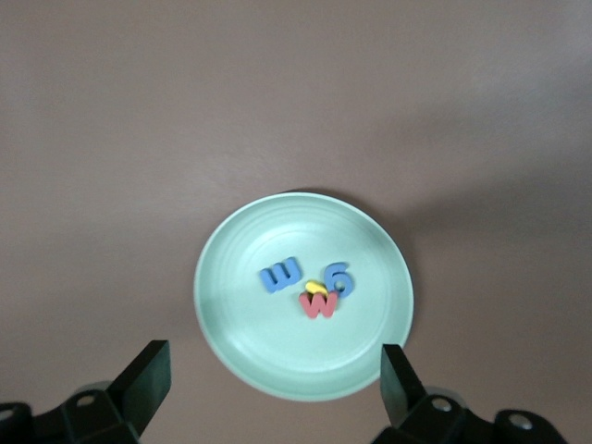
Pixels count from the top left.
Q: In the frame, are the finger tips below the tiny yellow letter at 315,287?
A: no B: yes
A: B
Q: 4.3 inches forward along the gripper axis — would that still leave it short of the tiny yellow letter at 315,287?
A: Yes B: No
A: A
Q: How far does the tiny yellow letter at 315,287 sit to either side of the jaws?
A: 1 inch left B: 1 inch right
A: B
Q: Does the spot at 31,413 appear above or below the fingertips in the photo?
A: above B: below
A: B
